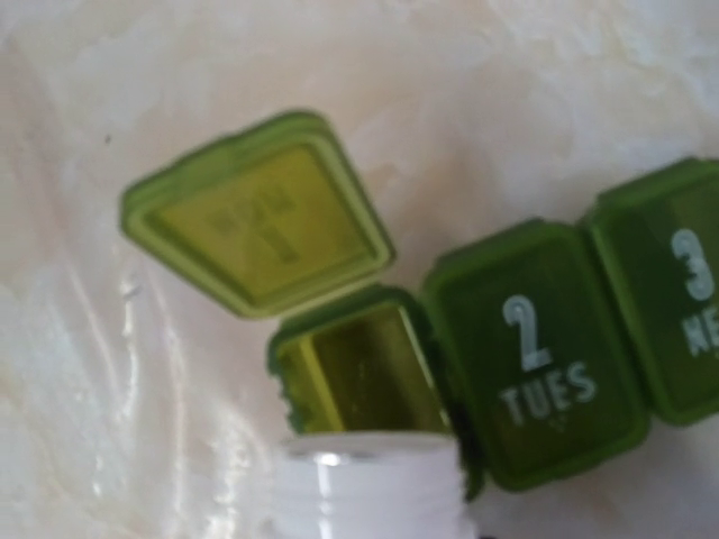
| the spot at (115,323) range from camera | 126 millimetres |
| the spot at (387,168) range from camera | 118 millimetres |
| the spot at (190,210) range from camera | 68 millimetres |
